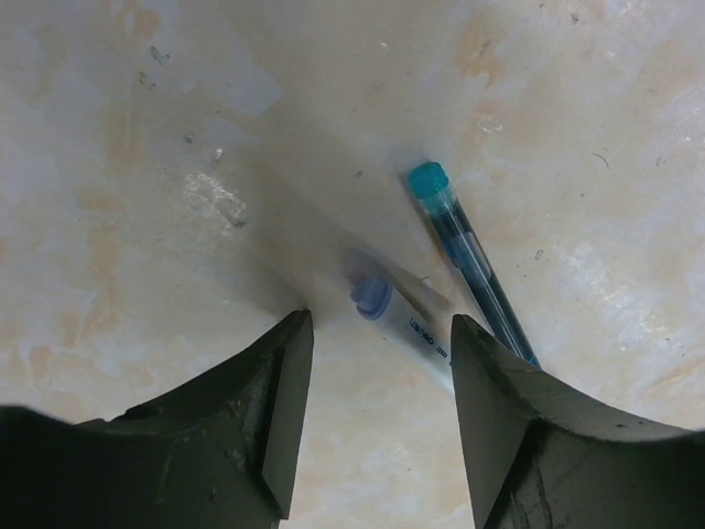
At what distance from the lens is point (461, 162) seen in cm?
12.6

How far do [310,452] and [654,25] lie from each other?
0.580 feet

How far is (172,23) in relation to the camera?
0.349ft

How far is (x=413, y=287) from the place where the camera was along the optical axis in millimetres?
147

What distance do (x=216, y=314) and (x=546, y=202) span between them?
10.4 cm

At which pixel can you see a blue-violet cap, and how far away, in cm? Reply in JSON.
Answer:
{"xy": [373, 298], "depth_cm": 14.3}

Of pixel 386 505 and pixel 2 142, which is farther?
pixel 386 505

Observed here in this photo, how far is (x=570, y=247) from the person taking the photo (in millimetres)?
141

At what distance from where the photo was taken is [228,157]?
0.404 feet

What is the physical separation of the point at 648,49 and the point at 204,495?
133 mm

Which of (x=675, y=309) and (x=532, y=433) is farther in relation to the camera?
(x=675, y=309)

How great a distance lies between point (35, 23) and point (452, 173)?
0.102 meters

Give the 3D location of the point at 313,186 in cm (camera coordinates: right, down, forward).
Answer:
(-1.0, -2.1, 12.8)

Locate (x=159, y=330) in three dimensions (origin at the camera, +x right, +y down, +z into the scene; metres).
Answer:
(-0.060, 0.021, 0.152)

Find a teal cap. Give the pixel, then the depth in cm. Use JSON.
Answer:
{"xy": [429, 180], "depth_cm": 12.2}

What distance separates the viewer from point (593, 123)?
121mm

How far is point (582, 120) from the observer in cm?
12.1

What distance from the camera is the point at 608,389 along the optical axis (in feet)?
0.579

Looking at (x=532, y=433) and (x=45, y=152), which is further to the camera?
(x=45, y=152)
